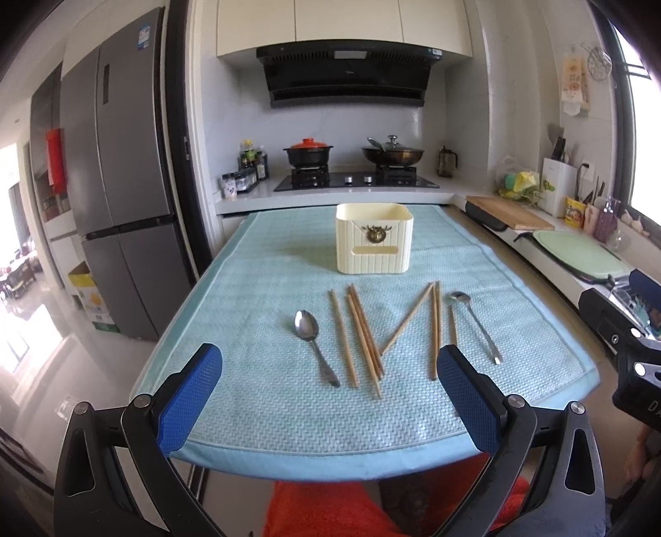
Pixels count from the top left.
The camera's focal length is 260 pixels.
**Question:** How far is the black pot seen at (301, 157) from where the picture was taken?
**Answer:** ~113.9 cm.

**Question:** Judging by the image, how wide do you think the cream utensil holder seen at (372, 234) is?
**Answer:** ~15.9 cm.

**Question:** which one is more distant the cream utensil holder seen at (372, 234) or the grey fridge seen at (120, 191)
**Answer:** The grey fridge.

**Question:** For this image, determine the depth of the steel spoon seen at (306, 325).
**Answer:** ~40.5 cm.

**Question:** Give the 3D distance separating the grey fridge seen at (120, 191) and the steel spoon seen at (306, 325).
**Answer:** ~117.3 cm.

